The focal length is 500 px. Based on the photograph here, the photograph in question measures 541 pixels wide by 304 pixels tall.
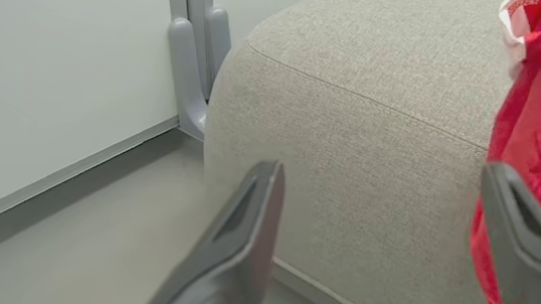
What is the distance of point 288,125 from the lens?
1.466ft

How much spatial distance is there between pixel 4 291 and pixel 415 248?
0.510 m

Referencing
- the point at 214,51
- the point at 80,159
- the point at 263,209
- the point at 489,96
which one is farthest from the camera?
the point at 214,51

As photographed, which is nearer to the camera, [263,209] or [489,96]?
[263,209]

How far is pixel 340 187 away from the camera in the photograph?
1.391 ft

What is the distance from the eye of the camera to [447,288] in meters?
0.388

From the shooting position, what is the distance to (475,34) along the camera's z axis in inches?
17.52

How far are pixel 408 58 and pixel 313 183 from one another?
14.2cm

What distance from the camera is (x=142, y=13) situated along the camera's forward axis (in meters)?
0.699

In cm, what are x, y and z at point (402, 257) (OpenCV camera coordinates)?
(11.4, 9.1, 40.7)

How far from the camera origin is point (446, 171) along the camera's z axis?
36.3 cm

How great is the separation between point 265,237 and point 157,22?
2.236ft

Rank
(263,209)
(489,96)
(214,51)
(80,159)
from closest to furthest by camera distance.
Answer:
(263,209) < (489,96) < (80,159) < (214,51)

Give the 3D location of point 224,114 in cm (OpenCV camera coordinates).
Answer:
(-4.3, -3.8, 50.7)

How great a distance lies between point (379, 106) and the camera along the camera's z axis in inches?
15.83

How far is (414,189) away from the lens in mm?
379

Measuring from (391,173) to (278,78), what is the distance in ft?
0.469

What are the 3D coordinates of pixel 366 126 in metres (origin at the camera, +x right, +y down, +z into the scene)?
(0.081, -0.022, 0.403)

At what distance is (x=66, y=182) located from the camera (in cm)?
80.7

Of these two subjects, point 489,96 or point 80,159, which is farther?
point 80,159

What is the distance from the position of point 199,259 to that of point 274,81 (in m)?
0.386

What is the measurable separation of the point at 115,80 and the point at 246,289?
67.2 centimetres
